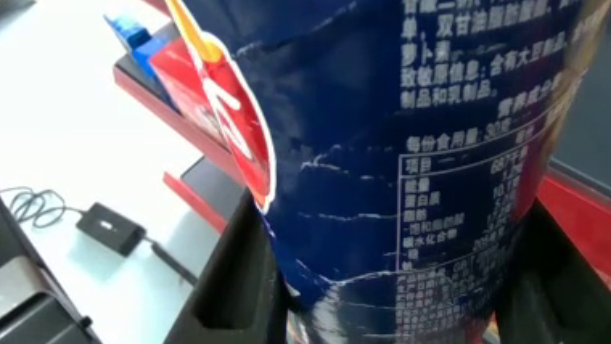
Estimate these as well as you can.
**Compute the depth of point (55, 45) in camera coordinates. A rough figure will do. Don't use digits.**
two hundred twenty-four centimetres

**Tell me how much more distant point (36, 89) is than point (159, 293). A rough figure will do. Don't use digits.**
sixty-one centimetres

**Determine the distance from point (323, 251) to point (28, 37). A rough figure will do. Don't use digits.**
two hundred fifty-eight centimetres

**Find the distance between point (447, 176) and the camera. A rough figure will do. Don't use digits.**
six centimetres

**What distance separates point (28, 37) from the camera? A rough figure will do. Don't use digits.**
two hundred thirty-two centimetres

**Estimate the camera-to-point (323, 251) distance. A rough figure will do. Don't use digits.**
eight centimetres

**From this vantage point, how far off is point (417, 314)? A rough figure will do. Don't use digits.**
nine centimetres

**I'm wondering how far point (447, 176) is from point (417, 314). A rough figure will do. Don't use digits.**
three centimetres

